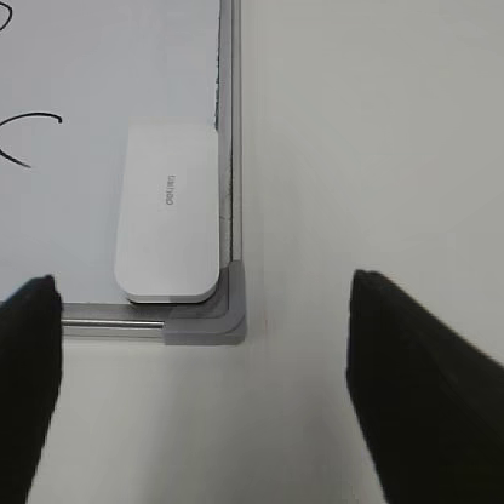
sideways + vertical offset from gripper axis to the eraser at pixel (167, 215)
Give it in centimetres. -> left 1.8 centimeters / down 9.3 centimeters
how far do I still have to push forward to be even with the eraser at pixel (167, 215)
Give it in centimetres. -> 23.1 centimeters
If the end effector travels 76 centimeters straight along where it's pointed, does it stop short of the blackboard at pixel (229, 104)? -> nope
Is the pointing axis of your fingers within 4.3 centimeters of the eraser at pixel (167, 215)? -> nope
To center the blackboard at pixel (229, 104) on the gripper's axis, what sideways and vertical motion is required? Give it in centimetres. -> right 2.7 centimeters / down 5.5 centimeters
